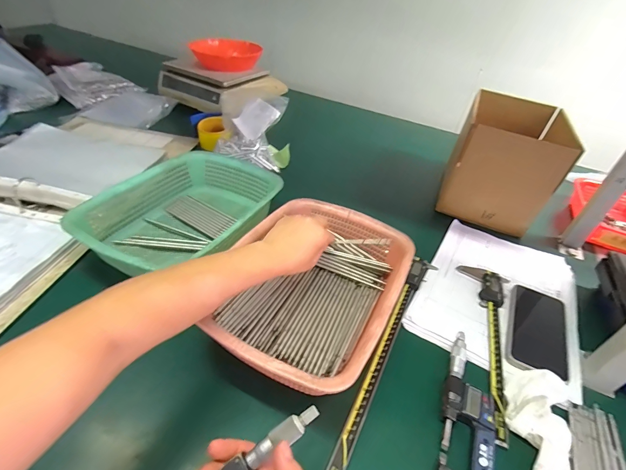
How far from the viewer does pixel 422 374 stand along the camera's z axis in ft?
1.361

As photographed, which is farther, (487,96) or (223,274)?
(487,96)

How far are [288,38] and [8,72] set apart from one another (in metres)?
1.290

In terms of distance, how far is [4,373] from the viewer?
0.187 metres

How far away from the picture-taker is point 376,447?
34.4 centimetres

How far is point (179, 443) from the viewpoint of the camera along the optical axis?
0.354 m

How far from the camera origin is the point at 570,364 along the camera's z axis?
42.5 centimetres

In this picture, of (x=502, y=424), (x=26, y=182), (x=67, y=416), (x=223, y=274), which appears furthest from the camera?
(x=26, y=182)

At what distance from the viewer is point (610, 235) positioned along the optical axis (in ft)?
2.041

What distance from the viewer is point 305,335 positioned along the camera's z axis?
426 millimetres

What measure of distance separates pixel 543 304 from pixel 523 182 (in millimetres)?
301

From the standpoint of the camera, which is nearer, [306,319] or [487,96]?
[306,319]

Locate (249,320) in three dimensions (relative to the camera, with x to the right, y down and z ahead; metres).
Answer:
(-0.083, 0.112, 0.433)

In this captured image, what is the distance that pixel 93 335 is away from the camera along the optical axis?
22.5 centimetres

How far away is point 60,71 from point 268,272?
935mm

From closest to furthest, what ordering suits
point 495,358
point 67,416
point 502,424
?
1. point 67,416
2. point 502,424
3. point 495,358

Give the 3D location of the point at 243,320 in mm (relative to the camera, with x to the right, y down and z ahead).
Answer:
(-91, 111, 431)

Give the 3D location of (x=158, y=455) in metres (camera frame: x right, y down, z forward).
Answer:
(-0.160, 0.227, 0.341)

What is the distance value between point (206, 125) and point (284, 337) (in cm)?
60.0

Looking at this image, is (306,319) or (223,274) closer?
(223,274)

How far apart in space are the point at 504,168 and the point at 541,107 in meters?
0.243

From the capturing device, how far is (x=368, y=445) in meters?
0.344

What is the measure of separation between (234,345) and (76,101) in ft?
2.901
